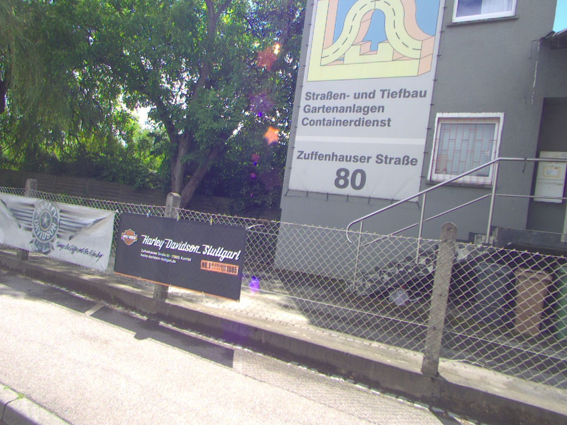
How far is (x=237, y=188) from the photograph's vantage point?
1955cm

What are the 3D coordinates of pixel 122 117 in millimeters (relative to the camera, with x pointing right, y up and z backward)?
(-8993, 5071, -21459)

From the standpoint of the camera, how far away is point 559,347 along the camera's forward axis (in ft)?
18.5

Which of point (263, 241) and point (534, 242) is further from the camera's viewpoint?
point (263, 241)

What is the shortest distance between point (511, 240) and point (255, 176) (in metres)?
12.2

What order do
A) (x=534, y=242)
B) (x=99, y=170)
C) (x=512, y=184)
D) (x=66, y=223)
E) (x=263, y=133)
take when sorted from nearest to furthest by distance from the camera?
1. (x=66, y=223)
2. (x=534, y=242)
3. (x=512, y=184)
4. (x=263, y=133)
5. (x=99, y=170)

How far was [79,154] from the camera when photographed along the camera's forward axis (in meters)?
24.7

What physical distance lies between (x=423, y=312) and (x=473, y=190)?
287 cm

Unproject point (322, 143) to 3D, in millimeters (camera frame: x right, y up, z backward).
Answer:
(909, 1598, -9666)

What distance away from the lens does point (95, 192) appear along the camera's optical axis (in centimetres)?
1806

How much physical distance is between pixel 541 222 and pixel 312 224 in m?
4.54

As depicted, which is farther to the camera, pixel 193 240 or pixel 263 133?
pixel 263 133

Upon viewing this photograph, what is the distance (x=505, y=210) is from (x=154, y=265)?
6692 mm

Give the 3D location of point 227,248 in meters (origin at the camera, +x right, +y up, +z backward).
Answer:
(-0.64, -0.39, -4.41)

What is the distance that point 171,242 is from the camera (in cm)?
471

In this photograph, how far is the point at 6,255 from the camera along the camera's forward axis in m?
6.37

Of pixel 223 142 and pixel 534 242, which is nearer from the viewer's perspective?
pixel 534 242

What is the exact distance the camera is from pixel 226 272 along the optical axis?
14.3 ft

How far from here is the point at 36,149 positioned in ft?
62.9

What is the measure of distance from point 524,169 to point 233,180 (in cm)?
1226

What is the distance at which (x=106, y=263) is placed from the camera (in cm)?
517

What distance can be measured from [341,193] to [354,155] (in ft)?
2.89

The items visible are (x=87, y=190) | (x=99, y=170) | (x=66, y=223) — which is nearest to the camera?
(x=66, y=223)
